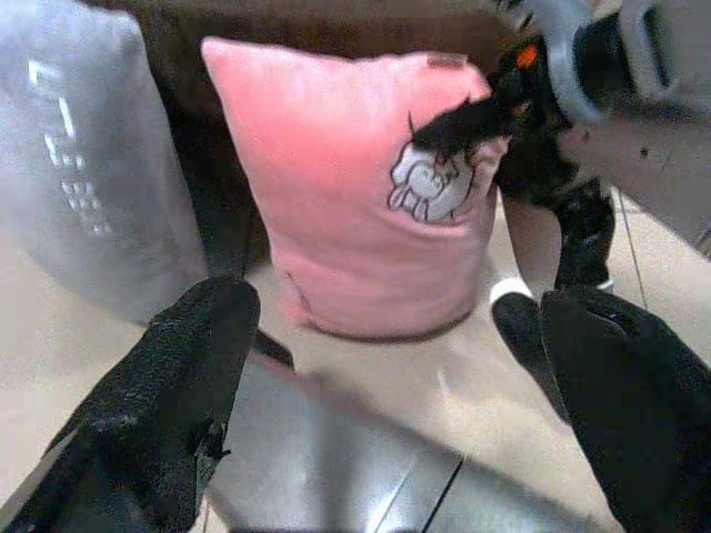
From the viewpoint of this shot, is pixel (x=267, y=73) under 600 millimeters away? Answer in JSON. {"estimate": true}
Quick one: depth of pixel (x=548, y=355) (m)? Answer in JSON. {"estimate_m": 0.100}
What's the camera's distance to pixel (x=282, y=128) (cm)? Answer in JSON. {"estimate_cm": 36.7}
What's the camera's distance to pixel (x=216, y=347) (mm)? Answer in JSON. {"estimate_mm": 77}
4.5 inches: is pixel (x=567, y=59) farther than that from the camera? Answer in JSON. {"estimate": true}
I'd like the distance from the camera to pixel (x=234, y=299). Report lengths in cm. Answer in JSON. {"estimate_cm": 8.7}
